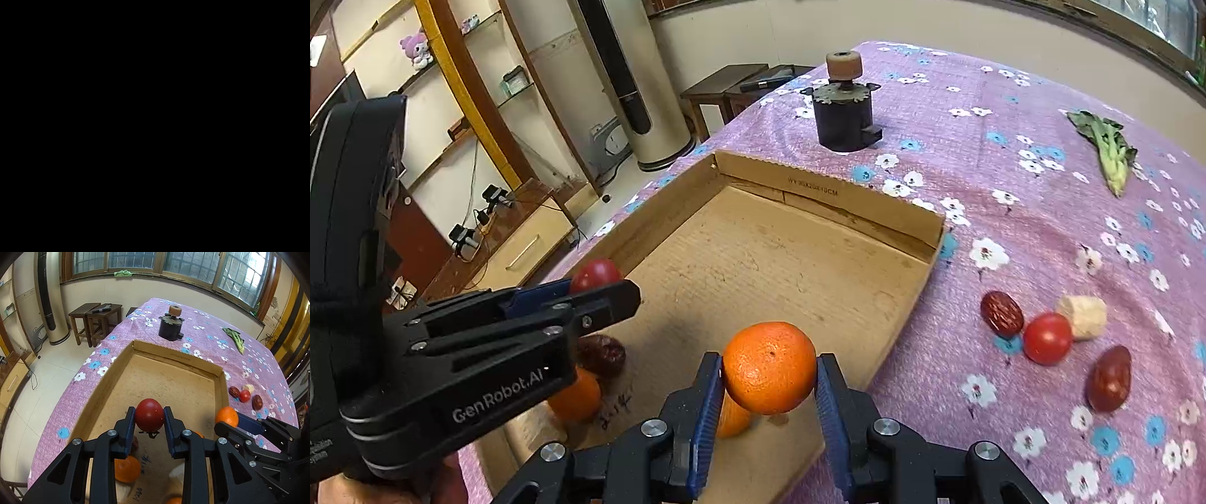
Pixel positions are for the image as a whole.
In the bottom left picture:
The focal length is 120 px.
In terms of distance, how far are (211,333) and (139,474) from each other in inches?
18.98

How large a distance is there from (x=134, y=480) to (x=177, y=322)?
33.7 centimetres

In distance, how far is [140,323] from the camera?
330mm

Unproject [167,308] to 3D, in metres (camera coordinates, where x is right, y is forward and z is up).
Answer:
(0.085, 0.478, 0.326)

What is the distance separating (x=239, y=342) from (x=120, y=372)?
47.1 cm

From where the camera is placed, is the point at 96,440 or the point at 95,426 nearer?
the point at 96,440

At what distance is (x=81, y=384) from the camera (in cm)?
19.0

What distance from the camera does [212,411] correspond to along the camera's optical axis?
19.7cm

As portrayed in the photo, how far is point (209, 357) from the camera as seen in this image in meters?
0.290

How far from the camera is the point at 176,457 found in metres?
0.066

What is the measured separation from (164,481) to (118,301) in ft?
5.036

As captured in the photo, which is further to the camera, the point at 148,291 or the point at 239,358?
the point at 148,291

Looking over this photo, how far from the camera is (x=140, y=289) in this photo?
3.331 feet

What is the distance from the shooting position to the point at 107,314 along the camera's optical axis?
1014mm

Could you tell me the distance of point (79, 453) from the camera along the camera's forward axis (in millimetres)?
54

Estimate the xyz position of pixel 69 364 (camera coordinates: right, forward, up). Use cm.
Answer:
(-92.0, 116.1, 16.9)

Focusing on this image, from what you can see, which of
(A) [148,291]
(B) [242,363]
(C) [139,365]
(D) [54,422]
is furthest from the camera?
(A) [148,291]
